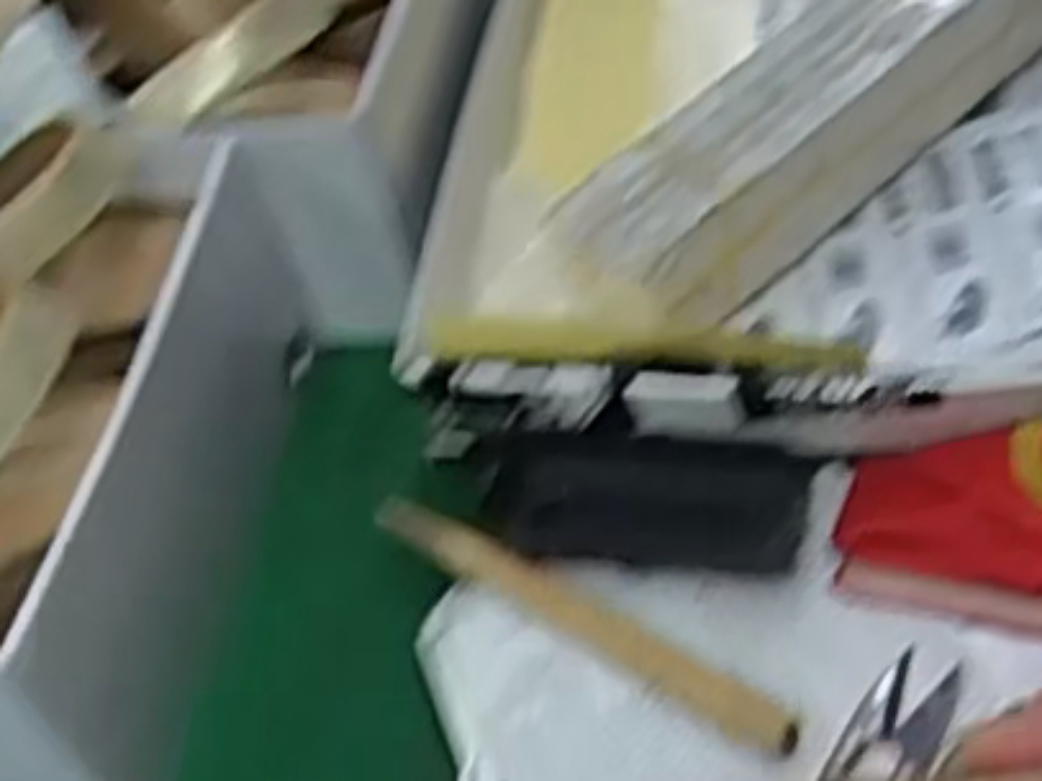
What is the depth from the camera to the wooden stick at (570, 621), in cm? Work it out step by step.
Opposite edges: (383, 505), (797, 746)
Physical span across the view ≈ 16.0 cm
Span in pixels = √((797 − 383)² + (746 − 505)²) = 479 px
Focal length ≈ 1610 px
Depth = focal length × physical span / span in pixels = 1610 × 16.0 / 479 = 53.8 cm
